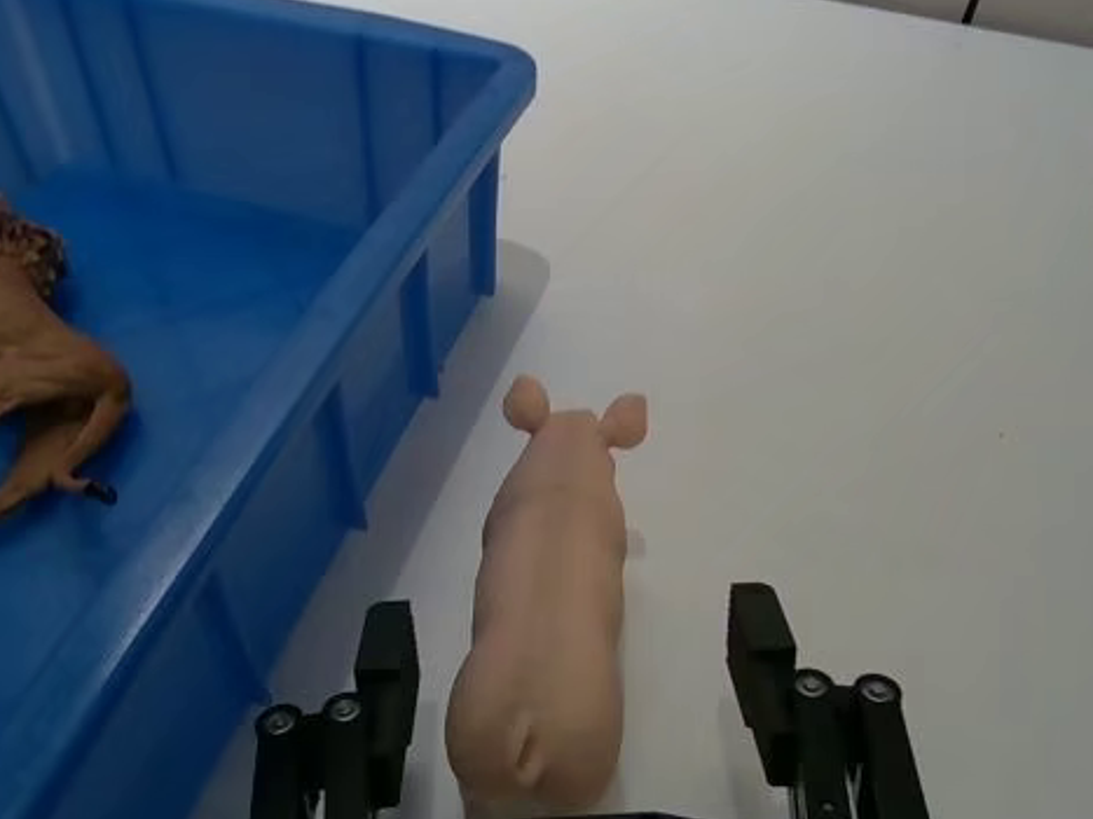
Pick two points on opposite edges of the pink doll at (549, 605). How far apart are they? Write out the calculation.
Real span: about 2.7 cm
Edges: (473, 599), (623, 611)
Span in pixels = sqrt((623 - 473)^2 + (611 - 599)^2) = 150 px
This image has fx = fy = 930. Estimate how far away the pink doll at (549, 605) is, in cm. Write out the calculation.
Depth = focal length * real span / span in pixels = 930 * 2.7 / 150 = 16.7 cm
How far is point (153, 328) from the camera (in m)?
0.272
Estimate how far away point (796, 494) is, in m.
0.248
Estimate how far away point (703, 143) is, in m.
0.364
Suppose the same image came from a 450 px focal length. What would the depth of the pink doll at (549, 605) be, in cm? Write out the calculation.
Depth = focal length * real span / span in pixels = 450 * 2.7 / 150 = 8.1 cm
